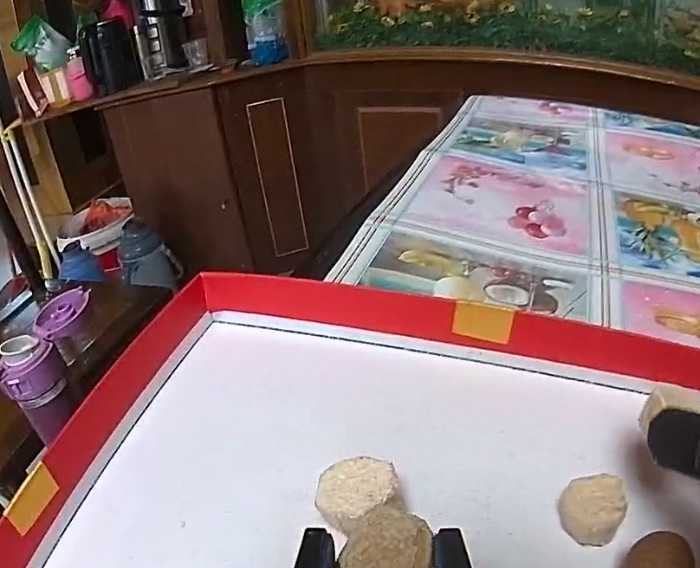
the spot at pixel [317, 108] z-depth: 138.1 centimetres
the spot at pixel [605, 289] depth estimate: 27.4 centimetres
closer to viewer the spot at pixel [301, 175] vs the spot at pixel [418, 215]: The spot at pixel [418, 215]
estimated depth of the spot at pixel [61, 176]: 169.9 centimetres
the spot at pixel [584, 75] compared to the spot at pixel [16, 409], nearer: The spot at pixel [16, 409]
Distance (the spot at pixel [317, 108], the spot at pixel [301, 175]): 19.6 centimetres
